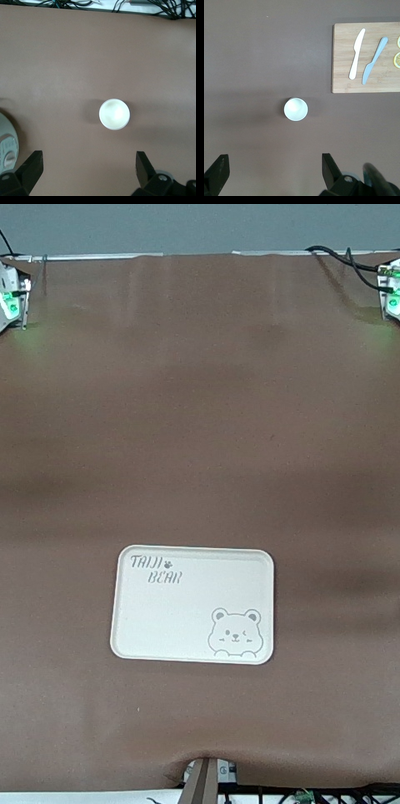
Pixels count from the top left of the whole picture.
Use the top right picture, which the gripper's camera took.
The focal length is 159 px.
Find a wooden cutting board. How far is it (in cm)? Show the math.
Position in the image: (383, 73)
Edges: (372, 23), (374, 92)
Size in pixels = √((374 − 372)² + (92 − 23)²) = 69 px
Actual size ≈ 23.8 cm
Depth = focal length × actual size / size in pixels = 159 × 23.8 / 69 = 54.8 cm
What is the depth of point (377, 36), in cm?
53.9
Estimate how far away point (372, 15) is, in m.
0.541
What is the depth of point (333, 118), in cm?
60.7
